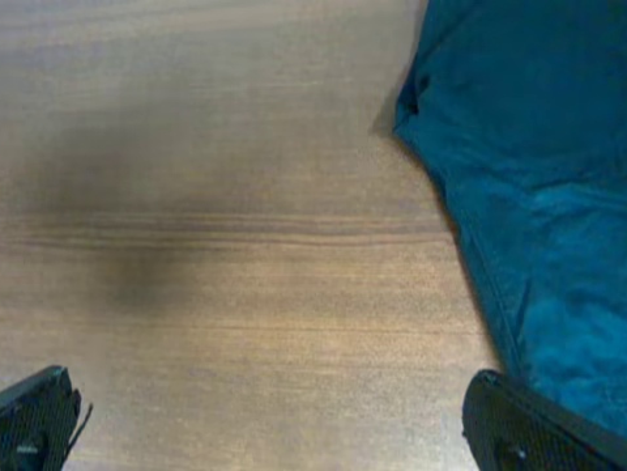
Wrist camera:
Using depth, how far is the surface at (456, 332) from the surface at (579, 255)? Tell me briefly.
Best guess: 106 millimeters.
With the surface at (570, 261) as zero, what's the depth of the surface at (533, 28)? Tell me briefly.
108 millimeters behind.
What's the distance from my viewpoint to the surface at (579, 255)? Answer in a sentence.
Its depth is about 332 millimeters.
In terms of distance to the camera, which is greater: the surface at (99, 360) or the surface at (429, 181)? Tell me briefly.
Looks like the surface at (429, 181).
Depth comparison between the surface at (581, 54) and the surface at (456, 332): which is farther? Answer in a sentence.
My answer is the surface at (581, 54).
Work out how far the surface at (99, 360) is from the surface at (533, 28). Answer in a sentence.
My estimate is 507 millimeters.
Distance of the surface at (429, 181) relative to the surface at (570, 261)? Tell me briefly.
Straight line: 122 millimeters.
